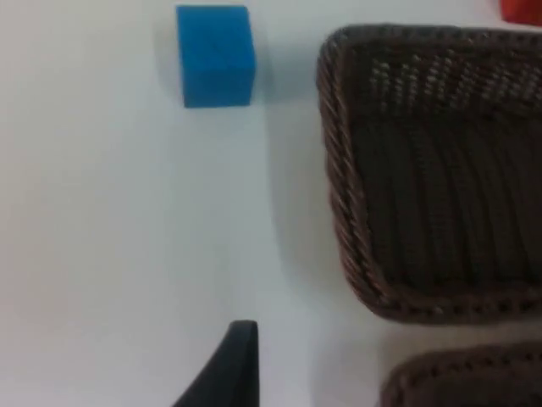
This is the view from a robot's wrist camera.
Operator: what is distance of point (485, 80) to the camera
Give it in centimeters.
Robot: about 38.2 cm
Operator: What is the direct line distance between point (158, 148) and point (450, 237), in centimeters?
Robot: about 21.4 cm
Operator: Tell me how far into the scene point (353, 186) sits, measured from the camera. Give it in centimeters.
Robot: about 30.4 cm
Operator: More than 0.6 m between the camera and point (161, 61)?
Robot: no
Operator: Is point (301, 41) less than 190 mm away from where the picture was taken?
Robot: no
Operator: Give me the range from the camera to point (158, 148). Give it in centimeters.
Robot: about 36.7 cm
